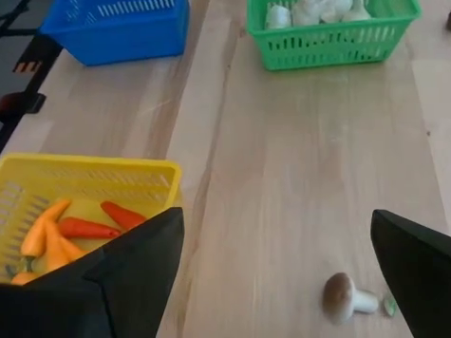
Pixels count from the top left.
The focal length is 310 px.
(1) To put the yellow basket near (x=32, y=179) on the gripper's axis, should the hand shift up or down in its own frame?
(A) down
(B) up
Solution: A
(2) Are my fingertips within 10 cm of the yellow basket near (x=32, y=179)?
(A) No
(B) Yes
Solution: A
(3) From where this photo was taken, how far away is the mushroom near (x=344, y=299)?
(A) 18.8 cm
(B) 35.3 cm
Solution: A
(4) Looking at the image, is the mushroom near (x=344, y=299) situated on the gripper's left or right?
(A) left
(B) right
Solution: B
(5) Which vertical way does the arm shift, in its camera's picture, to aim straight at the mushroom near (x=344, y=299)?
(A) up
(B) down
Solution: B
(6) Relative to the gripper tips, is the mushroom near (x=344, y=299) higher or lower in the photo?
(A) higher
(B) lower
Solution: B
